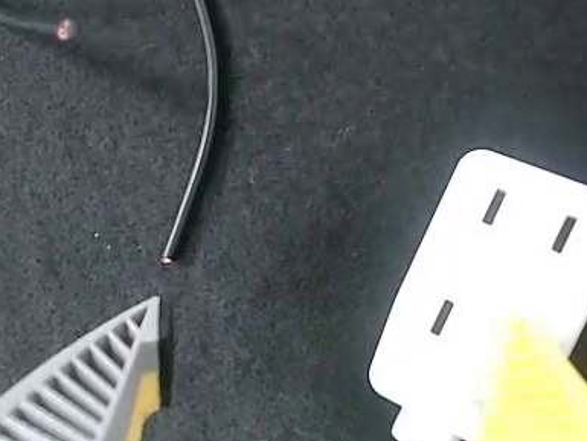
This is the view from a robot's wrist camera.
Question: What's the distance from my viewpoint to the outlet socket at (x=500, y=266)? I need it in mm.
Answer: 129 mm or so.

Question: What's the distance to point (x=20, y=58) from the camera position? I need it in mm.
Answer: Estimated at 174 mm.

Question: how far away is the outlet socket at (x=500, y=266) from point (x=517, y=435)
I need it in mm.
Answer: About 38 mm.

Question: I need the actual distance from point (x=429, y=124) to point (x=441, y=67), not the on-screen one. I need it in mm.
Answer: 12 mm

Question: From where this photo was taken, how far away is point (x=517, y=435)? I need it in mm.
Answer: Its depth is about 98 mm.

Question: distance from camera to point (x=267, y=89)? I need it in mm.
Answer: The depth is 158 mm.

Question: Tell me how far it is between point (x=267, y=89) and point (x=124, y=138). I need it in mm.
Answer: 37 mm or so.

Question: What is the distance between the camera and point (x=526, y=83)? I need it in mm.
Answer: Maybe 146 mm.

